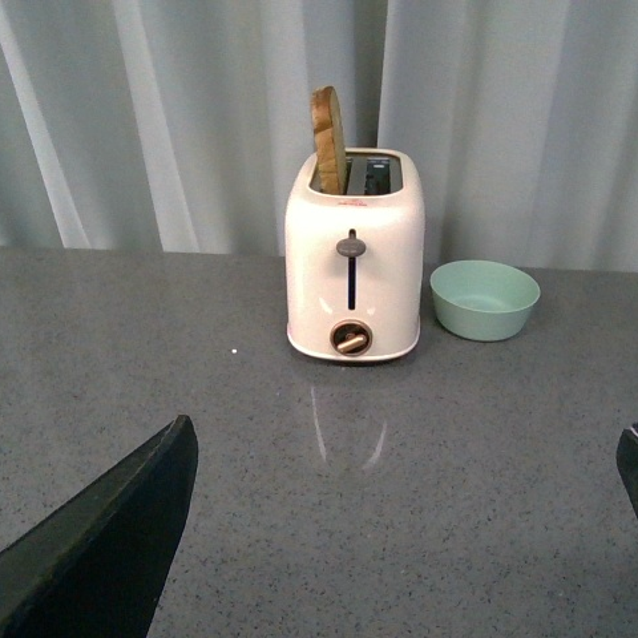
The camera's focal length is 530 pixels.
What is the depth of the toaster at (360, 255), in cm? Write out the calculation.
True size ≈ 12.2 cm
Endpoints: (286, 255), (422, 255)
Size in pixels = 422 - 286 = 136 px
Distance = focal length * true size / size in pixels = 530 * 12.2 / 136 = 47.5 cm
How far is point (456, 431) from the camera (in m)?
0.456
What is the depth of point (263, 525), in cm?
37.0
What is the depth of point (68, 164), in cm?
68.9
